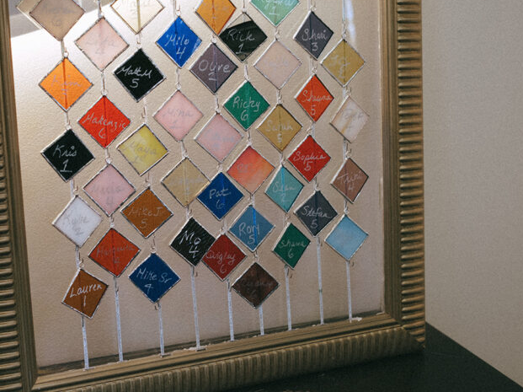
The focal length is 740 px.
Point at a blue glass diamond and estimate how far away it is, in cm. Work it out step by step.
Position in the image: (153, 277)
Endpoints: (134, 270), (172, 286)
Size in pixels = √((172 − 134)² + (286 − 270)²) = 41 px
Real size ≈ 5.7 cm
Depth = focal length × real size ÷ size in pixels = 740 × 5.7 ÷ 41 = 102.9 cm
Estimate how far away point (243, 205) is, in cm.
104.7
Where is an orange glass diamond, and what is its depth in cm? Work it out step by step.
Position in the image: (65, 84)
Endpoints: (50, 71), (80, 96)
Size in pixels = √((80 − 50)² + (96 − 71)²) = 39 px
Real size ≈ 5.0 cm
Depth = focal length × real size ÷ size in pixels = 740 × 5.0 ÷ 39 = 94.9 cm
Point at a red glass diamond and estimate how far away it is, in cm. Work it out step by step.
Position in the image: (104, 122)
Endpoints: (86, 113), (123, 130)
Size in pixels = √((123 − 86)² + (130 − 113)²) = 41 px
Real size ≈ 5.3 cm
Depth = focal length × real size ÷ size in pixels = 740 × 5.3 ÷ 41 = 95.7 cm
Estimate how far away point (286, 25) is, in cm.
103.8
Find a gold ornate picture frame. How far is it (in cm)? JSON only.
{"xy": [5, 180], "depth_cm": 92.8}
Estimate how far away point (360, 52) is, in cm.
107.5
